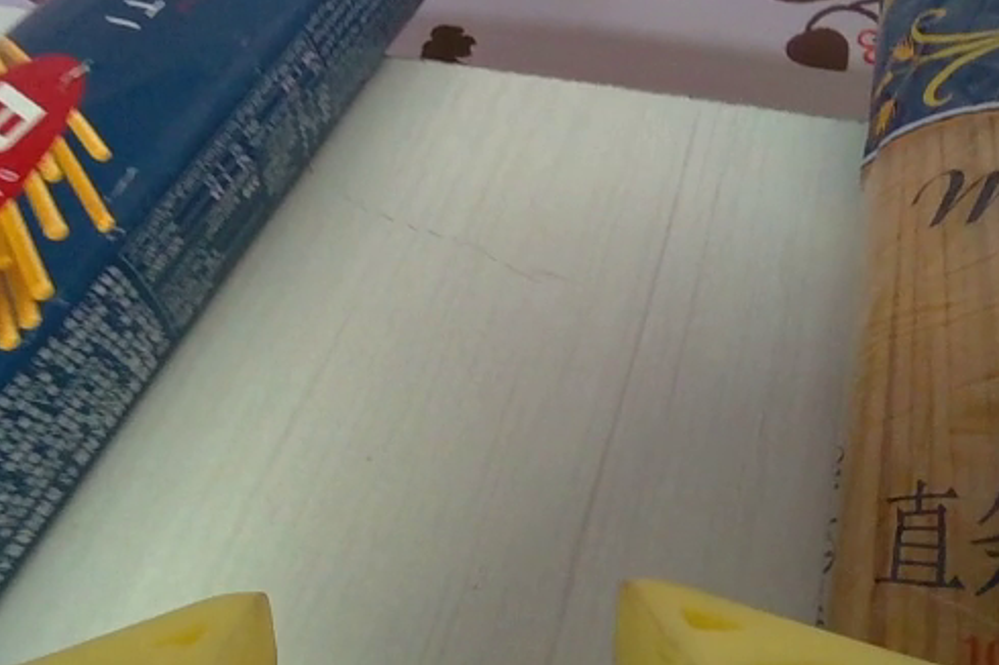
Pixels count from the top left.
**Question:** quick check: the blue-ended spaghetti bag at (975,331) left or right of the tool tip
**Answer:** Right

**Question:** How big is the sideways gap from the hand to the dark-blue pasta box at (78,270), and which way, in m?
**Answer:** Left by 0.060 metres

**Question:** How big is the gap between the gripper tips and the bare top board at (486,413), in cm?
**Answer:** 5.2 centimetres

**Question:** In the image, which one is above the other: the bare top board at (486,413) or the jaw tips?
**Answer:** The bare top board at (486,413)

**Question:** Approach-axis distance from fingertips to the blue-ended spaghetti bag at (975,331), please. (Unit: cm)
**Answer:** 3.0 centimetres

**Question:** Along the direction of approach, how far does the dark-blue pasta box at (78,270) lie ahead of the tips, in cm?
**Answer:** 5.2 centimetres

